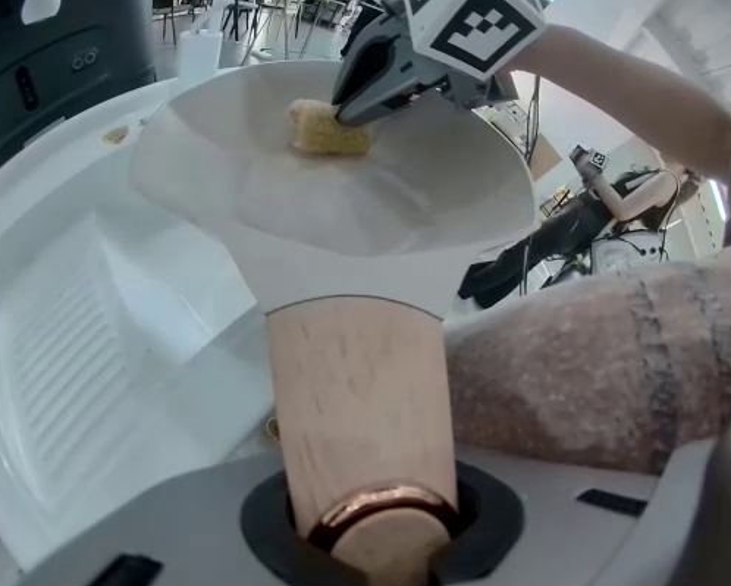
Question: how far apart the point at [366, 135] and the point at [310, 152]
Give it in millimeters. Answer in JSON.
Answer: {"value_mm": 62}

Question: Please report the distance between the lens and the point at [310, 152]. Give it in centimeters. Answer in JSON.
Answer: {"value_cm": 22.1}

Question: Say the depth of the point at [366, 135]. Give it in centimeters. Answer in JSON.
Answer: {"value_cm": 22.2}

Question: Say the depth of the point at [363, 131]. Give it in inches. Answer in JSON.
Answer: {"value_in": 8.6}

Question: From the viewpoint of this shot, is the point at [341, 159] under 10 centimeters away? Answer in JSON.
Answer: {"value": false}

